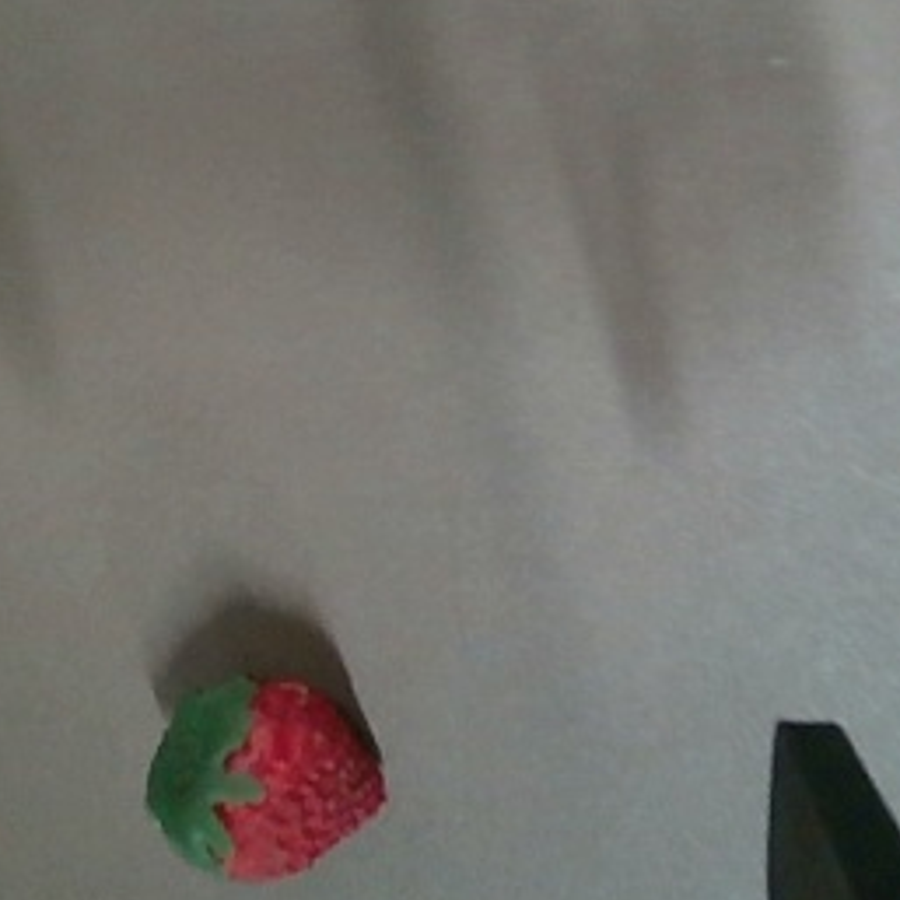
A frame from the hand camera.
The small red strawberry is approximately 31 mm in width.
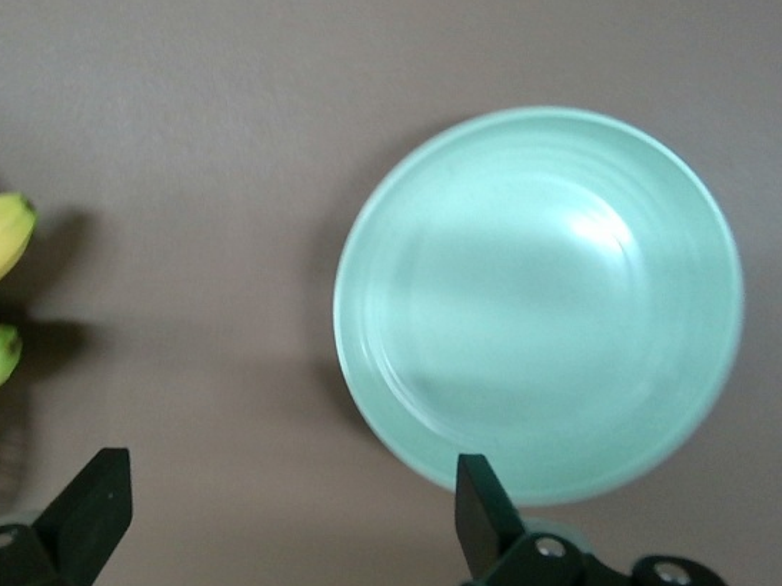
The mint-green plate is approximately 199 mm in width.
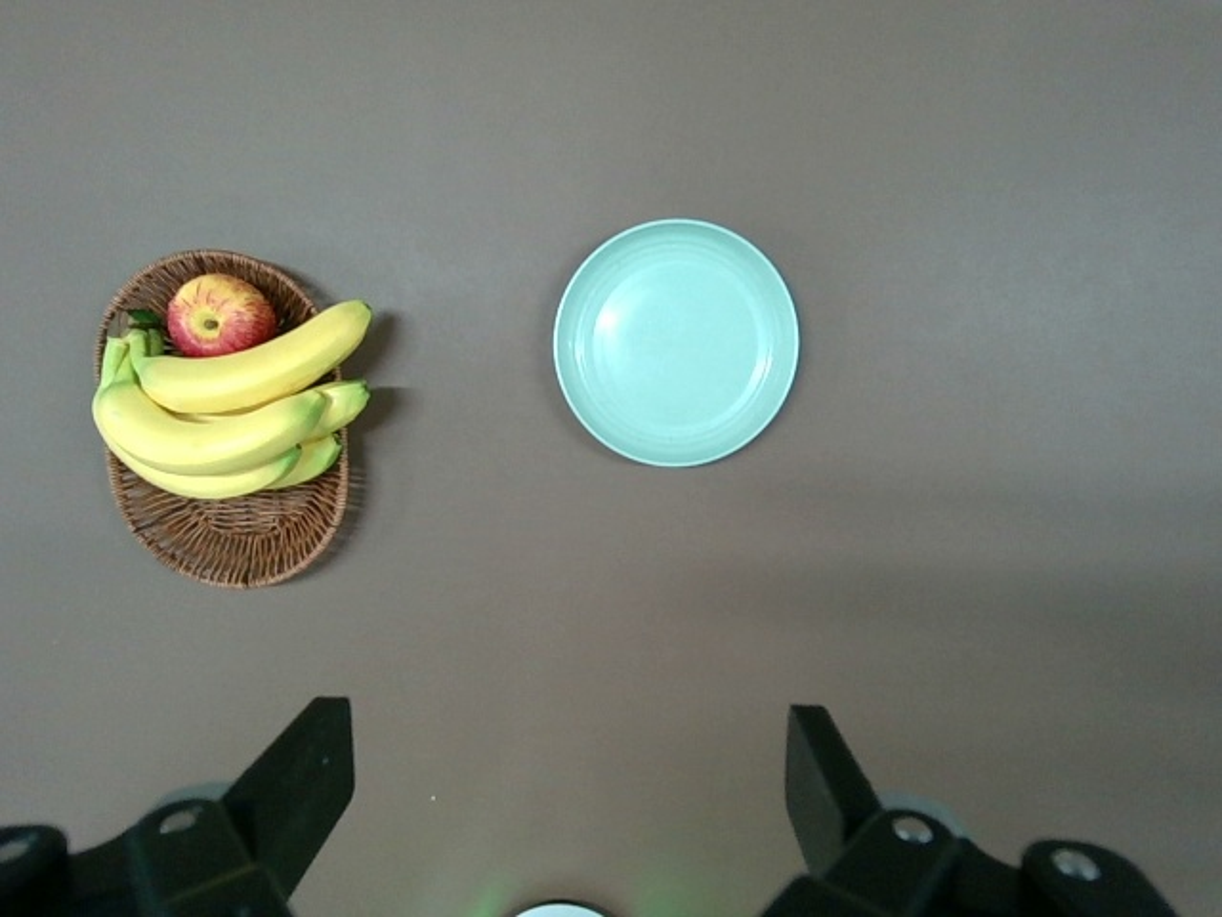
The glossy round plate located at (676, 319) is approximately 198 mm in width.
